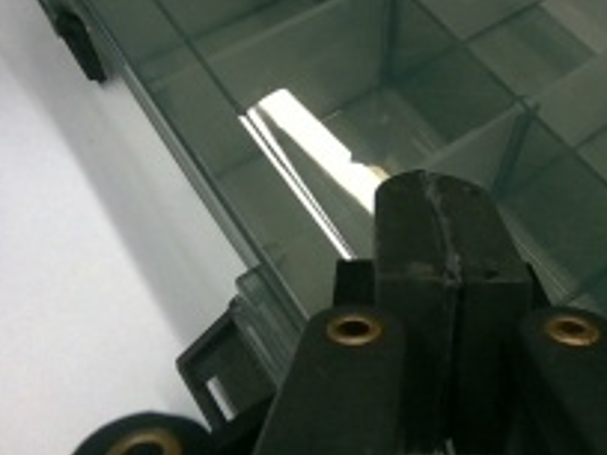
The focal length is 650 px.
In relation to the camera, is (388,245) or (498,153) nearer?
(388,245)

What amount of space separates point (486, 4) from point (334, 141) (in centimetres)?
6.3

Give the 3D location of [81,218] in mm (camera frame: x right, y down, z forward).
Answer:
(-57, -3, 175)

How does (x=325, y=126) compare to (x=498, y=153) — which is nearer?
(x=498, y=153)

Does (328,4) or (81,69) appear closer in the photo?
(328,4)

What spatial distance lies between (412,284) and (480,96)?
8.5 centimetres

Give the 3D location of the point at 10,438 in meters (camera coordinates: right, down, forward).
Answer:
(-0.063, 0.046, 0.150)

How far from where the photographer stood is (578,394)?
6.1 centimetres

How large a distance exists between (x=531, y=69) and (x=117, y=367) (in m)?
0.141

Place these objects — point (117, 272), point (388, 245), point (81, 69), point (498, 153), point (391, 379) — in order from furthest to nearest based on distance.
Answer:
point (81, 69), point (117, 272), point (498, 153), point (388, 245), point (391, 379)

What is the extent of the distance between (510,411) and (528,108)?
76 mm

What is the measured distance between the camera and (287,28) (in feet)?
0.485

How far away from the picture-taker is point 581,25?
0.194 meters

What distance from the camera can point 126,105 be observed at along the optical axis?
0.192 m

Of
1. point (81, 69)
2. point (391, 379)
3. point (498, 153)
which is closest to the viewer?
point (391, 379)

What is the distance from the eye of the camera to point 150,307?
16.2 centimetres

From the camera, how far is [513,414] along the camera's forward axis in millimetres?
77

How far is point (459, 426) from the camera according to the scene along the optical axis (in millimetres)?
80

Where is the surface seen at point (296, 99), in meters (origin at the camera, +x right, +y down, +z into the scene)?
(-0.002, -0.034, 0.170)

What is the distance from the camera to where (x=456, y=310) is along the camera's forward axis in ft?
0.256

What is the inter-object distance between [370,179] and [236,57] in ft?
0.163

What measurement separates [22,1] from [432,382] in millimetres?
196

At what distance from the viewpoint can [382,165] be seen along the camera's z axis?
0.577 ft
